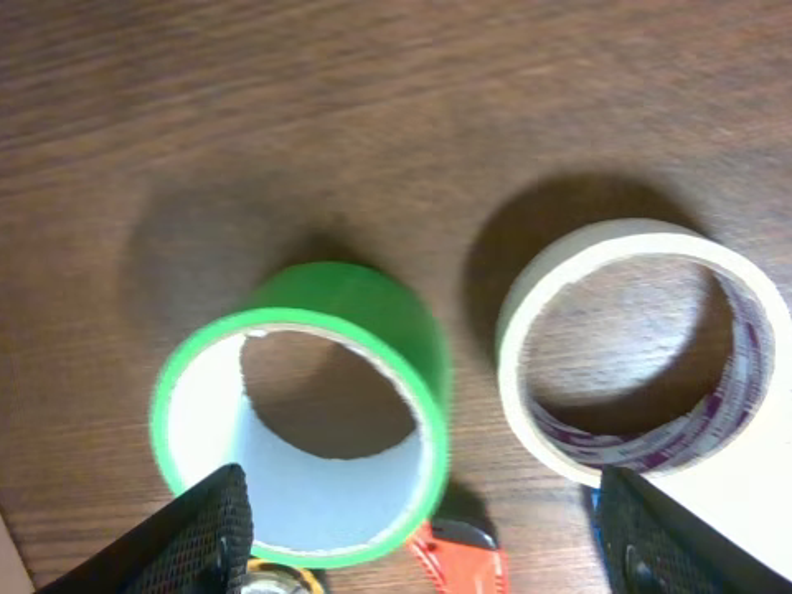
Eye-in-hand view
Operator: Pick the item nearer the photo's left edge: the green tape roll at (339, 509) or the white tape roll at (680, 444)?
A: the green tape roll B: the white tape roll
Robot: A
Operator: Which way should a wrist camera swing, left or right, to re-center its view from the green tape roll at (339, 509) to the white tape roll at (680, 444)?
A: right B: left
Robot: A
